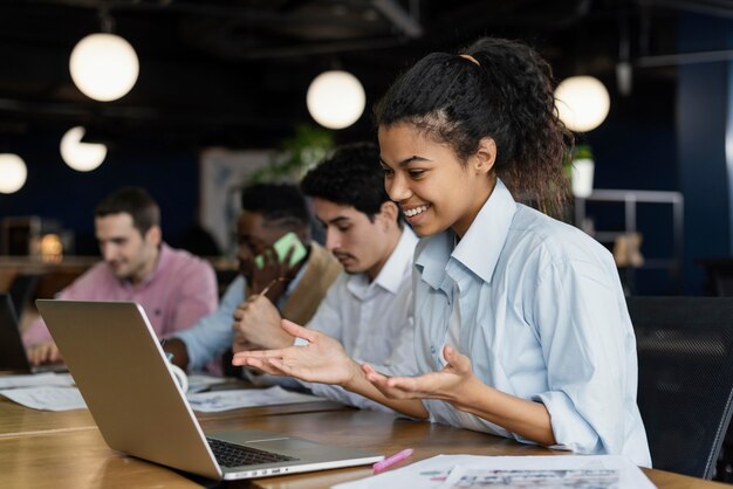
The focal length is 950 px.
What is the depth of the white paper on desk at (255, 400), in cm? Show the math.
Edges: (191, 407), (320, 398)
Actual size across the line of sight ≈ 31.5 cm
Size in the image = √((320 - 191)² + (407 - 398)²) = 129 px
Distance = focal length · actual size / size in the image = 950 · 31.5 / 129 = 232.0 cm
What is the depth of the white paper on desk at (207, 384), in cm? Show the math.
Edges: (188, 380), (227, 380)
Actual size across the line of sight ≈ 11.4 cm
Size in the image = 227 - 188 = 39 px
Distance = focal length · actual size / size in the image = 950 · 11.4 / 39 = 277.7 cm
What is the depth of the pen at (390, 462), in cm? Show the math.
Edges: (373, 470), (413, 450)
Actual size across the line of sight ≈ 6.9 cm
Size in the image = √((413 - 373)² + (470 - 450)²) = 45 px
Distance = focal length · actual size / size in the image = 950 · 6.9 / 45 = 145.7 cm
